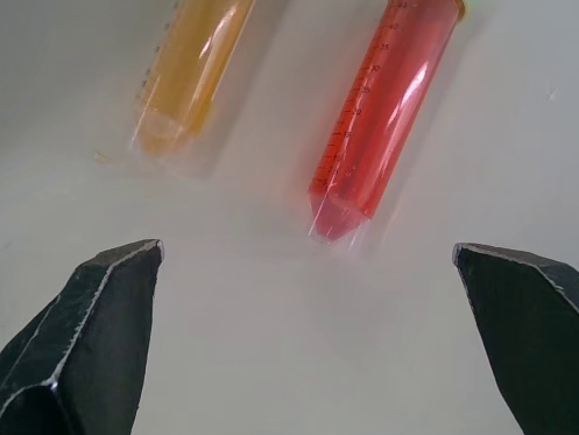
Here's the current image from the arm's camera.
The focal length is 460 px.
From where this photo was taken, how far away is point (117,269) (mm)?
77

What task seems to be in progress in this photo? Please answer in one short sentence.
The gripper seems to be approaching tubes, possibly to pick one up.

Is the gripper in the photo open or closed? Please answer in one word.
Open

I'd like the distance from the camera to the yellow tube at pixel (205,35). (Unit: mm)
180

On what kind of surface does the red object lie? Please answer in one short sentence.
The red object lies on a plain, pale surface.

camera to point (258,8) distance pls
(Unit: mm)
207

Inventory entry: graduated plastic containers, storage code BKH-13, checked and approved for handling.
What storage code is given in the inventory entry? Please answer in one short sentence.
The storage code given is BKH-13.

